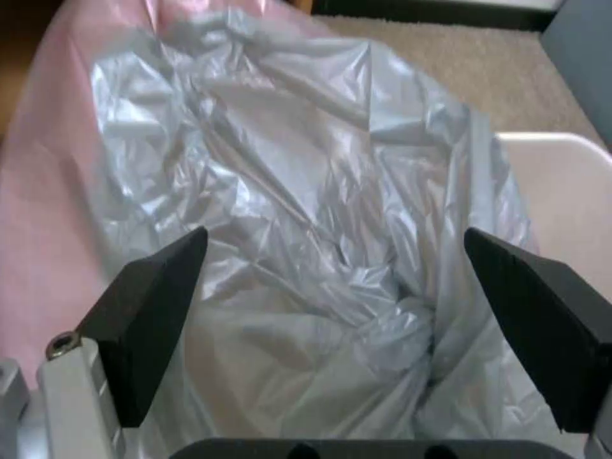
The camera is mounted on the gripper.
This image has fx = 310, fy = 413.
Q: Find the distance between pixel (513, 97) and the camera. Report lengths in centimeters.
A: Estimated at 79.0 cm.
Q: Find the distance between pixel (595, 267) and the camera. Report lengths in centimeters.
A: Estimated at 25.3 cm.
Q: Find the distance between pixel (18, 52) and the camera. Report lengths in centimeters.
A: Estimated at 42.2 cm.
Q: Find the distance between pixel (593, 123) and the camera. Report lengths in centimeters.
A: Estimated at 81.3 cm.
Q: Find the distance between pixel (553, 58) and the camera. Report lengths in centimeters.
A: Estimated at 90.2 cm.
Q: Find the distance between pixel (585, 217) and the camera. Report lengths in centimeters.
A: Estimated at 25.2 cm.
